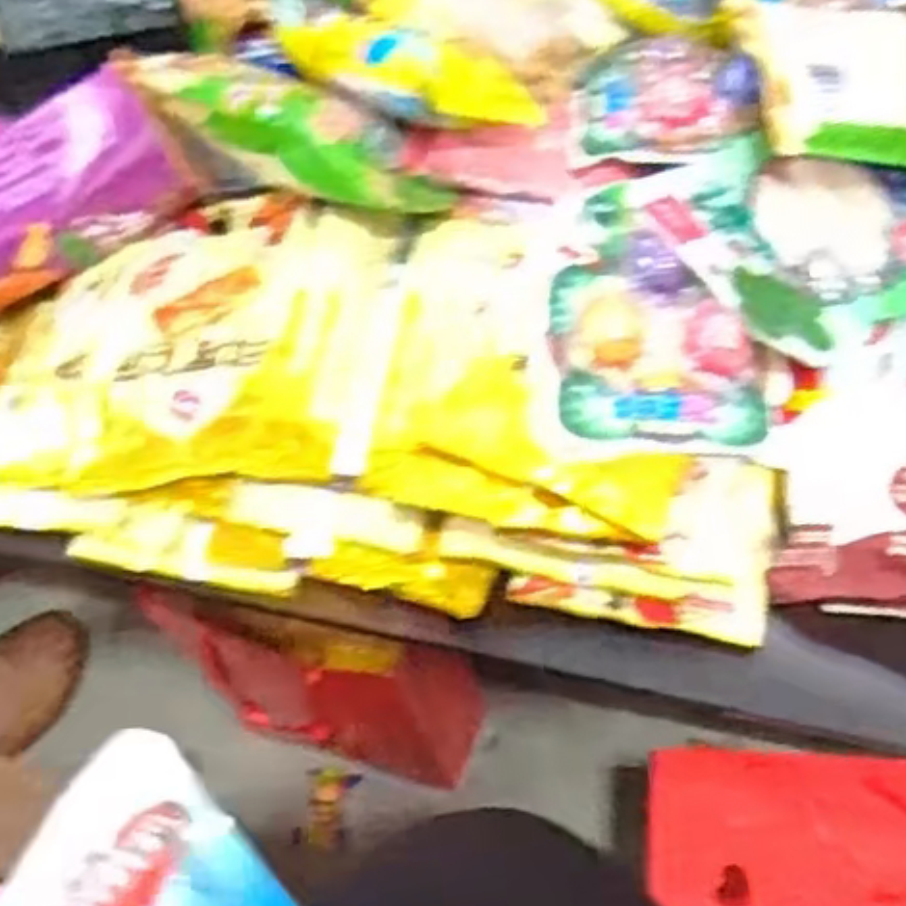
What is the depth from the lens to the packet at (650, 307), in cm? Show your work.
Opposite edges: (625, 183), (625, 442)
Actual size across the view ≈ 11.5 cm
Size in the image = 442 - 183 = 259 px
Focal length ≈ 1150 px
Distance = focal length * actual size / size in the image = 1150 * 11.5 / 259 = 51.1 cm
